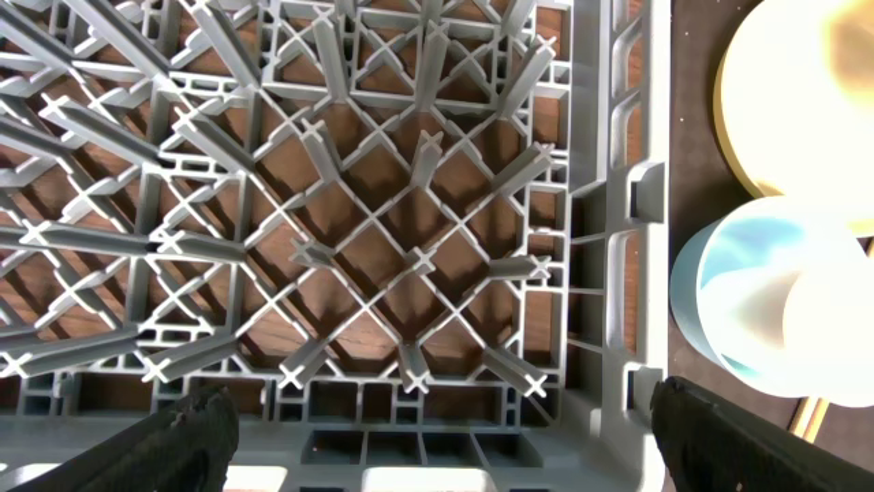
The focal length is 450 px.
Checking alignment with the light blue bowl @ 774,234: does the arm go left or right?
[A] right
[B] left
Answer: A
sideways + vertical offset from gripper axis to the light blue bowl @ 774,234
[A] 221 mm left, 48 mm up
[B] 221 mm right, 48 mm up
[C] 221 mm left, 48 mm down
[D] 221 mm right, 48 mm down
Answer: D
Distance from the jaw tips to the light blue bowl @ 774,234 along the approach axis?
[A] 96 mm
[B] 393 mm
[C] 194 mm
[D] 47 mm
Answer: C
